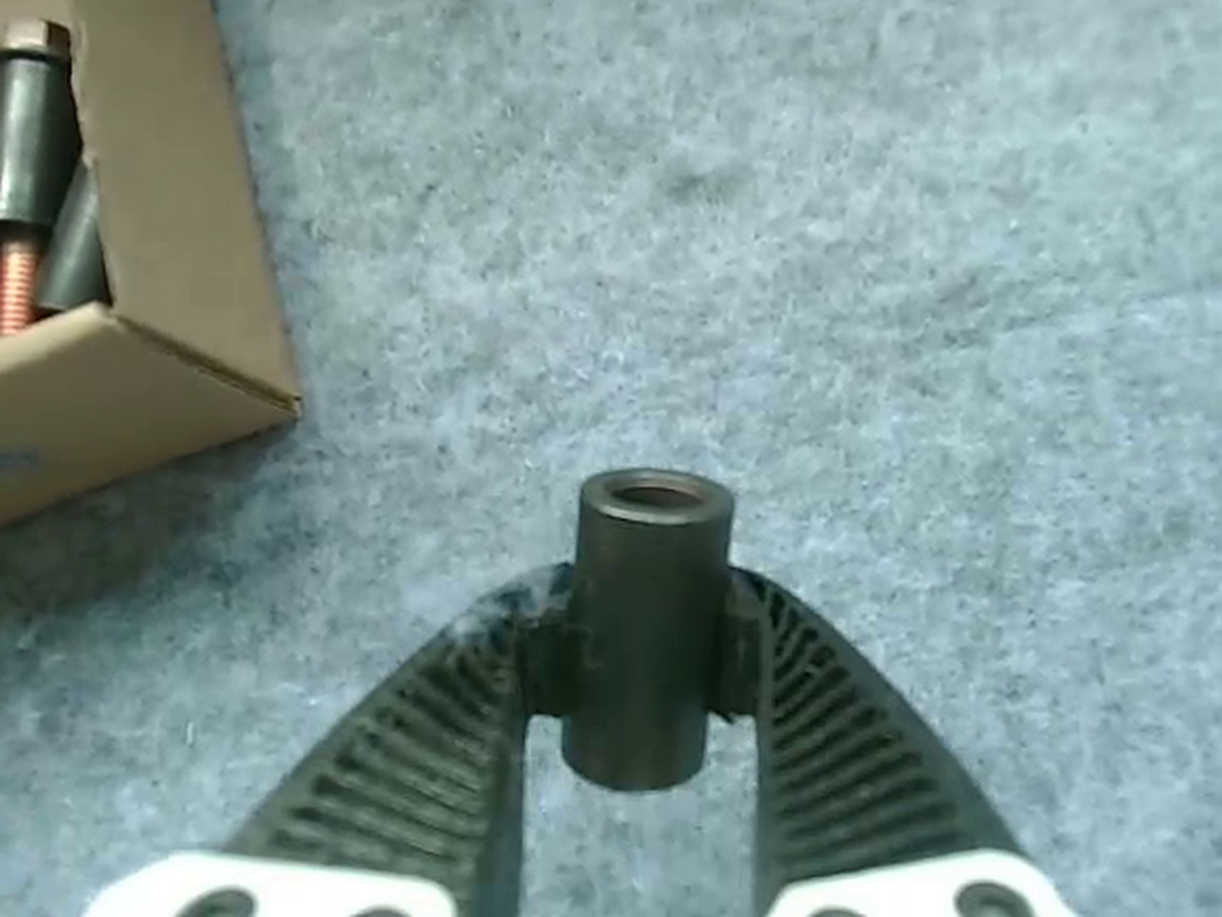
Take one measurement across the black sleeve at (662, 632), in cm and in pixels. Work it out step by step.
Real size ≈ 1.9 cm
Opposite edges: (570, 620), (722, 641)
Size in the image = √((722 - 570)² + (641 - 620)²) = 153 px
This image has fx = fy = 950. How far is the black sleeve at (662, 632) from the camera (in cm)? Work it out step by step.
Depth = focal length · real size / size in the image = 950 · 1.9 / 153 = 11.8 cm
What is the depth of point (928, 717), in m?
0.15
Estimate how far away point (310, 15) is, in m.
0.20
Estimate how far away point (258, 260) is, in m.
0.18
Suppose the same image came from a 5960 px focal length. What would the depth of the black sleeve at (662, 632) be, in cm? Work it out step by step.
Depth = focal length · real size / size in the image = 5960 · 1.9 / 153 = 74.0 cm
